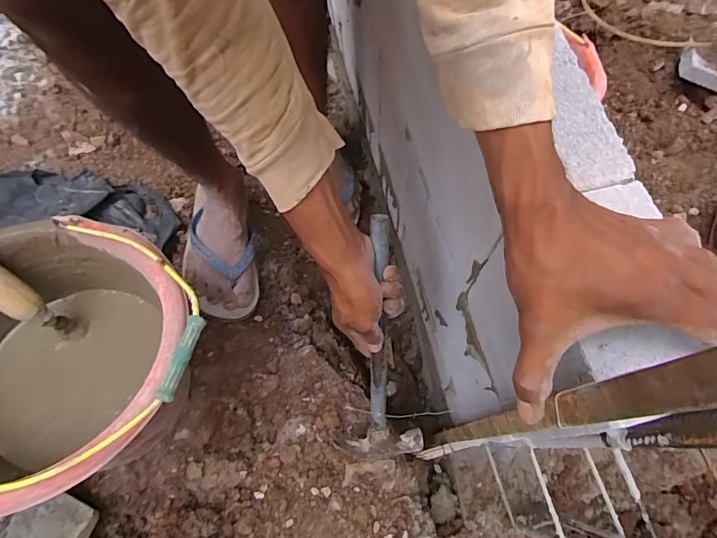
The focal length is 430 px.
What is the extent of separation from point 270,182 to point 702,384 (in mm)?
318

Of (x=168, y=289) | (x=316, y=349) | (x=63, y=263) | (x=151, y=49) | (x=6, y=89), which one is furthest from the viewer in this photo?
(x=6, y=89)

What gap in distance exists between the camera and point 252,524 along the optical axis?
1.756ft

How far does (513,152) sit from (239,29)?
201 millimetres

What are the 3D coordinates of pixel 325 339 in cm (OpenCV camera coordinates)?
(-5.2, 11.6, 71.1)

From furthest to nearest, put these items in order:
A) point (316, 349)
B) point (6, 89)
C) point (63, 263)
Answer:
point (6, 89)
point (316, 349)
point (63, 263)

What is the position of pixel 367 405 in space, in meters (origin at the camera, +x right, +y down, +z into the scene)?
(0.015, 0.206, 0.648)

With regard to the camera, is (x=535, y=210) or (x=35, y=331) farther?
(x=35, y=331)

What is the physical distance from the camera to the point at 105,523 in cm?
52.3

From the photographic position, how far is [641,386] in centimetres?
15.1

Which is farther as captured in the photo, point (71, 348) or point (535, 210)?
point (71, 348)

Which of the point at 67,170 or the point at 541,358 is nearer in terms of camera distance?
the point at 541,358

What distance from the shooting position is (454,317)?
0.53 metres

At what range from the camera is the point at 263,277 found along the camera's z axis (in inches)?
28.86

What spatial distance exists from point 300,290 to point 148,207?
10.81 inches

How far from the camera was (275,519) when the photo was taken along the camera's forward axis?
0.54 meters

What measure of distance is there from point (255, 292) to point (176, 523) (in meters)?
0.31

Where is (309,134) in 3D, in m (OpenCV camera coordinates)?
(-0.038, -0.110, 0.356)

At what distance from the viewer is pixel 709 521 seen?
0.68 meters

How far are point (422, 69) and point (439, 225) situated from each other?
172 millimetres

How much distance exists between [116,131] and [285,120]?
589 millimetres

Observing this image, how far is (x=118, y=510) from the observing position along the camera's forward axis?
1.744 feet

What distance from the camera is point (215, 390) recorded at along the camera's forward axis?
60.1 centimetres
